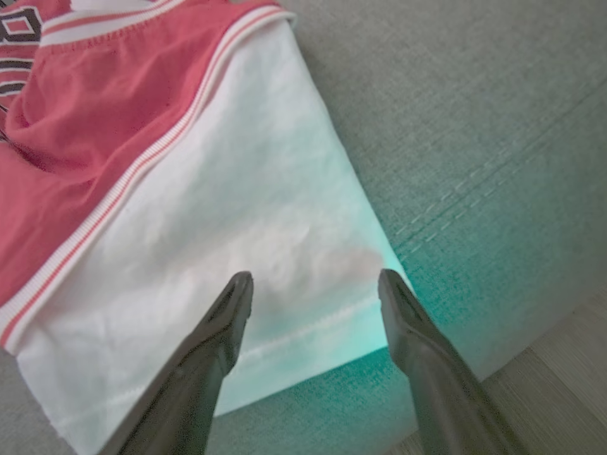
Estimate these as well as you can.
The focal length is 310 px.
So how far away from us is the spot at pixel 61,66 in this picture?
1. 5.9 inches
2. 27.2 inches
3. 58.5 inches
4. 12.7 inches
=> 1. 5.9 inches
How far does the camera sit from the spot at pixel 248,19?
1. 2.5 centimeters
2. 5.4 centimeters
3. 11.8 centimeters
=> 3. 11.8 centimeters
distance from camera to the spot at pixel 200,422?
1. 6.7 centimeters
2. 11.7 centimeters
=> 1. 6.7 centimeters
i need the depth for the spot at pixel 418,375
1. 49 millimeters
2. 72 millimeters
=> 2. 72 millimeters
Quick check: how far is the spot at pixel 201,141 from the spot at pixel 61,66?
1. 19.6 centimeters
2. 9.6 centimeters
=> 2. 9.6 centimeters
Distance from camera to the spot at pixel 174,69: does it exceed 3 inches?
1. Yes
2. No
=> 1. Yes
